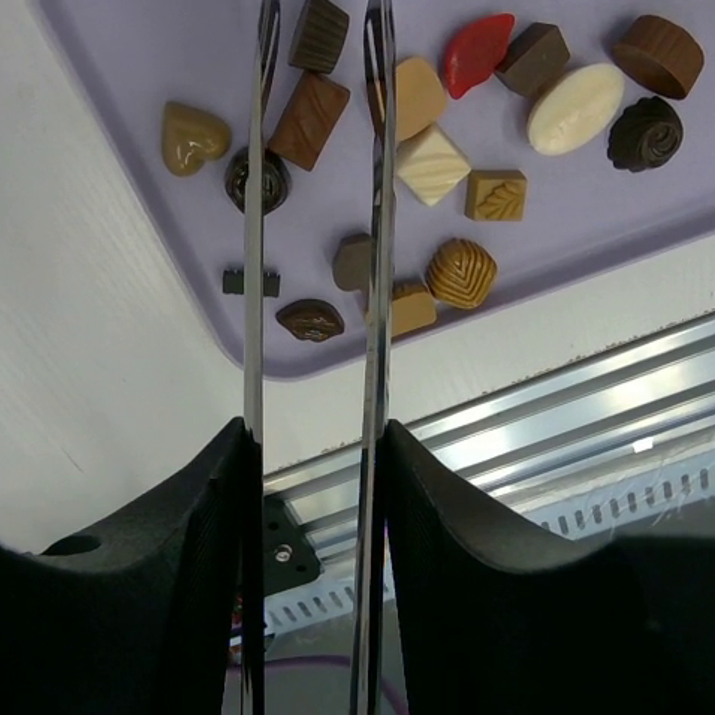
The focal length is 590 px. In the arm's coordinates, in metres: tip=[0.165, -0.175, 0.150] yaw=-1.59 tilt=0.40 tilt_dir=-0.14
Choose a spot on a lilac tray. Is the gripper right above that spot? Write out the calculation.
Lilac tray: pixel (141, 53)
Going straight down, the gripper lands at: (301, 263)
Error right in the picture ≈ -0.062 m
Error up in the picture ≈ 0.086 m
Picture right, in the arm's axes = (cos(yaw), sin(yaw)) = (cos(-1.59), sin(-1.59)) = (-0.019, -1.000)
Picture up, in the arm's axes = (-sin(yaw), cos(yaw)) = (1.000, -0.019)
Move = error right × picture right + error up × picture up = -0.062 × (-0.019, -1.000) + 0.086 × (1.000, -0.019) = (0.087, 0.060) m
Goal = tip + move = (0.165, -0.175) + (0.087, 0.060) = (0.252, -0.115) m
Distance to move = √(0.087² + 0.060²) = 0.106 m
Lined up (within 0.02 m)? 0.106 ≥ 0.02, so no
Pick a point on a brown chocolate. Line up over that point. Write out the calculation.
Brown chocolate: pixel (317, 103)
Going straight down, the gripper lands at: (301, 263)
Error right in the picture ≈ 0.007 m
Error up in the picture ≈ 0.069 m
Picture right, in the arm's axes = (cos(yaw), sin(yaw)) = (cos(-1.59), sin(-1.59)) = (-0.019, -1.000)
Picture up, in the arm's axes = (-sin(yaw), cos(yaw)) = (1.000, -0.019)
Move = error right × picture right + error up × picture up = 0.007 × (-0.019, -1.000) + 0.069 × (1.000, -0.019) = (0.069, -0.008) m
Goal = tip + move = (0.165, -0.175) + (0.069, -0.008) = (0.234, -0.183) m
Distance to move = √(0.069² + (-0.008)²) = 0.069 m
Already lined up (within 0.02 m)? 0.069 ≥ 0.02, so no
